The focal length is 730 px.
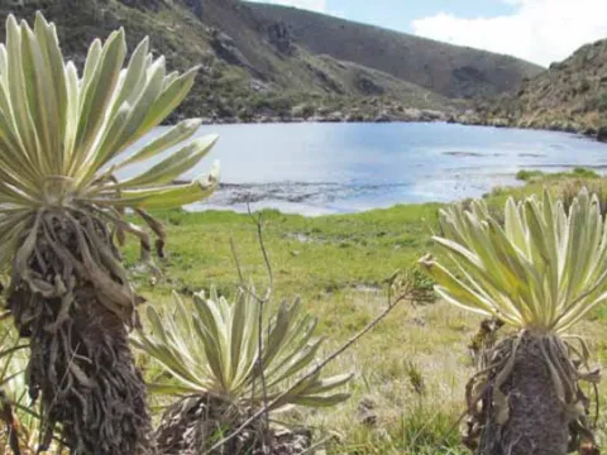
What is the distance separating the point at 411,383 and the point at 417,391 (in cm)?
25

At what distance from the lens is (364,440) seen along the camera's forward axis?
213cm

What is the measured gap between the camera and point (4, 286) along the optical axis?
1.38 m

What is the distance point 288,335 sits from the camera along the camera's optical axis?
1720mm

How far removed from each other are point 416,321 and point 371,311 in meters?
0.98

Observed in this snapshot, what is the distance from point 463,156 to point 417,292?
53.5 meters

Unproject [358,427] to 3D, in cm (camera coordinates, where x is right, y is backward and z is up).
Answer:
(17, -232, -64)

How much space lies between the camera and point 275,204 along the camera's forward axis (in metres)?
29.0

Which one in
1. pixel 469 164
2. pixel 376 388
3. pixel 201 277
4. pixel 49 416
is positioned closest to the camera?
pixel 49 416

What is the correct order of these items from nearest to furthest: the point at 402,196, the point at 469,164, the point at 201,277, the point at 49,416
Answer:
the point at 49,416 → the point at 201,277 → the point at 402,196 → the point at 469,164

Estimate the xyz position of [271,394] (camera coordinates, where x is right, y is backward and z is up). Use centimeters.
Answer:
(-7, -163, -37)

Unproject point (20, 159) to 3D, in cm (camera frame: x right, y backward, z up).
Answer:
(-48, -123, 11)

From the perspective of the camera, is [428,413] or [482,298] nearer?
[482,298]

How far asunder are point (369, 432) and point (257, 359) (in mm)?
744

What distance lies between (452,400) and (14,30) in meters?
2.07

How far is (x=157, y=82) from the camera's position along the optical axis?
1320mm

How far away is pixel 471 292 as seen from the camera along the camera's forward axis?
1.44m

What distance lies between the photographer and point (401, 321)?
9204 mm

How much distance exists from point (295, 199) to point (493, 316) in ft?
96.0

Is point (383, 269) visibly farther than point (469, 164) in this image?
No

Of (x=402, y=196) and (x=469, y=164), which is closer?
(x=402, y=196)

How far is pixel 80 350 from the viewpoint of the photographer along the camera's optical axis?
3.92 feet

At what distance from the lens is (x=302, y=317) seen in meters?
1.78
